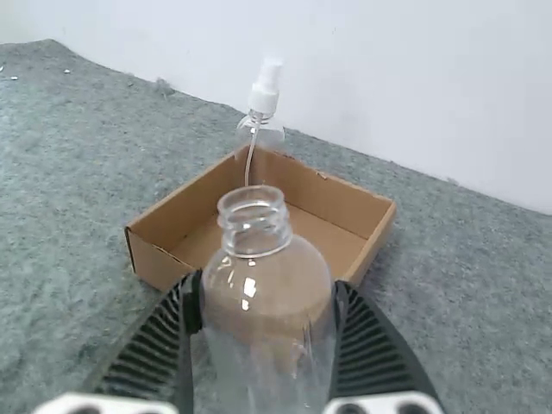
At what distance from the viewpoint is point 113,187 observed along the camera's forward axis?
0.356 metres

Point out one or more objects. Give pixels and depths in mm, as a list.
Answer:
- uncapped bottle [260,285]: 111 mm
- cardboard box [159,254]: 265 mm
- capped bottle [257,129]: 339 mm

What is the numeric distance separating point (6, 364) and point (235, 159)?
8.82 inches

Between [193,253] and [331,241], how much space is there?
0.394 ft

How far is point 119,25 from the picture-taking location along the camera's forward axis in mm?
592

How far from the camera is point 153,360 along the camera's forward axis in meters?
0.092

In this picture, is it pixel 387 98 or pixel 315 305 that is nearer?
pixel 315 305

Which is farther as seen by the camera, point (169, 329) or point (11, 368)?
point (11, 368)

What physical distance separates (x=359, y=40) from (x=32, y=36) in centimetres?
60.1

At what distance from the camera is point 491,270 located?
13.19 inches

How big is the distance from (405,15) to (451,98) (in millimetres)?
101

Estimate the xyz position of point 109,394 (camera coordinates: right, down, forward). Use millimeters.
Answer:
(-35, 38, 78)

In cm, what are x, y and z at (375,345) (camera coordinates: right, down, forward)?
(2.2, 3.4, 9.5)

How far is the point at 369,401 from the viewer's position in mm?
79

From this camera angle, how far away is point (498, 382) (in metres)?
0.260

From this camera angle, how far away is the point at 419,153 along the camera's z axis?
47.9cm

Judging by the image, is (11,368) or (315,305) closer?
(315,305)

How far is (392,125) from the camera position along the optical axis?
480 millimetres
